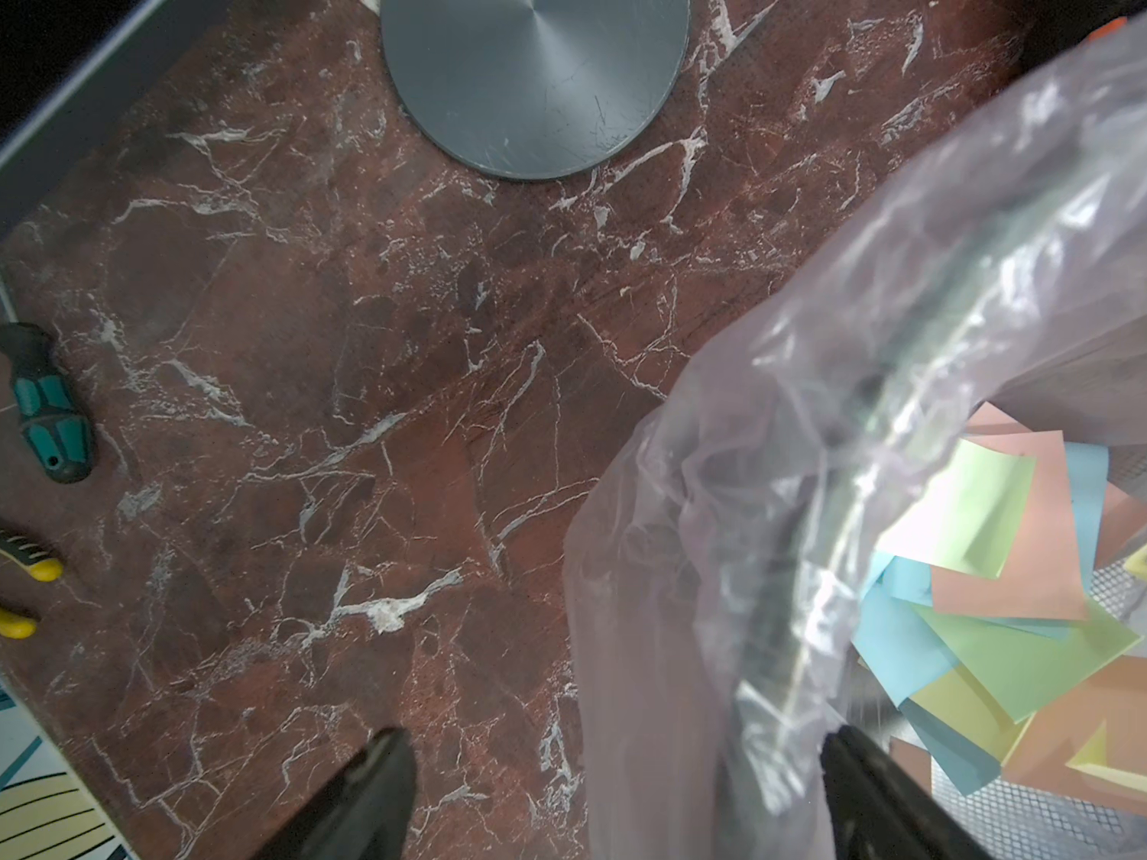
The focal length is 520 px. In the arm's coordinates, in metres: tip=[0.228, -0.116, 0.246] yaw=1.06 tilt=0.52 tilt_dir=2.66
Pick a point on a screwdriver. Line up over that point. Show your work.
Screwdriver: at (55, 428)
Spot straight below the gripper: (624, 560)
Offset right in the image ≈ -0.354 m
Offset up in the image ≈ 0.081 m
Image right, in the arm's axes = (cos(yaw), sin(yaw)) = (cos(1.06), sin(1.06)) = (0.489, 0.872)
Image up, in the arm's axes = (-sin(yaw), cos(yaw)) = (-0.872, 0.489)
Move = offset right × image right + offset up × image up = -0.354 × (0.489, 0.872) + 0.081 × (-0.872, 0.489) = (-0.244, -0.269) m
Target = tip + move = (0.228, -0.116) + (-0.244, -0.269) = (-0.016, -0.385) m
Distance to move = √((-0.244)² + (-0.269)²) = 0.363 m
Already lined up (within 0.02 m)? 0.363 ≥ 0.02, so no
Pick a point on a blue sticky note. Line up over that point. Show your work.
Blue sticky note: at (905, 654)
Spot straight below the gripper: (624, 560)
Offset right in the image ≈ 0.129 m
Offset up in the image ≈ -0.028 m
Image right, in the arm's axes = (cos(yaw), sin(yaw)) = (cos(1.06), sin(1.06)) = (0.489, 0.872)
Image up, in the arm's axes = (-sin(yaw), cos(yaw)) = (-0.872, 0.489)
Move = offset right × image right + offset up × image up = 0.129 × (0.489, 0.872) + (-0.028) × (-0.872, 0.489) = (0.087, 0.099) m
Target = tip + move = (0.228, -0.116) + (0.087, 0.099) = (0.315, -0.017) m
Distance to move = √(0.087² + 0.099²) = 0.132 m
Already lined up (within 0.02 m)? 0.132 ≥ 0.02, so no
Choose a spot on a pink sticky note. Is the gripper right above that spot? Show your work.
Pink sticky note: at (1038, 586)
Spot straight below the gripper: (624, 560)
Offset right in the image ≈ 0.166 m
Offset up in the image ≈ 0.006 m (measured in the arm's xy plane; from this camera angle, the point appears below the landing spot)
Image right, in the arm's axes = (cos(yaw), sin(yaw)) = (cos(1.06), sin(1.06)) = (0.489, 0.872)
Image up, in the arm's axes = (-sin(yaw), cos(yaw)) = (-0.872, 0.489)
Move = offset right × image right + offset up × image up = 0.166 × (0.489, 0.872) + 0.006 × (-0.872, 0.489) = (0.076, 0.148) m
Target = tip + move = (0.228, -0.116) + (0.076, 0.148) = (0.304, 0.032) m
Distance to move = √(0.076² + 0.148²) = 0.166 m
Lined up (within 0.02 m)? 0.166 ≥ 0.02, so no
